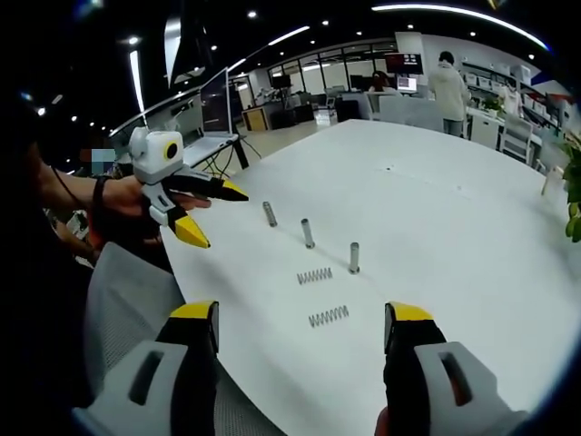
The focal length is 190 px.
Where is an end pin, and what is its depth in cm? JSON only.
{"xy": [270, 213], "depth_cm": 38.3}
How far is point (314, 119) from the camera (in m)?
4.717
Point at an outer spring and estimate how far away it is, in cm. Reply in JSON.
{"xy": [327, 316], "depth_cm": 23.4}
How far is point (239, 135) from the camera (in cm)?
59.1
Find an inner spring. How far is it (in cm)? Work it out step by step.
Pixel: (315, 275)
Opposite edges: (298, 279), (332, 272)
Size in the image = sqrt((332 - 298)^2 + (279 - 272)^2) = 35 px
Real size: about 5.4 cm
Distance = focal length * real size / size in the image = 190 * 5.4 / 35 = 29.3 cm
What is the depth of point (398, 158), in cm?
54.2
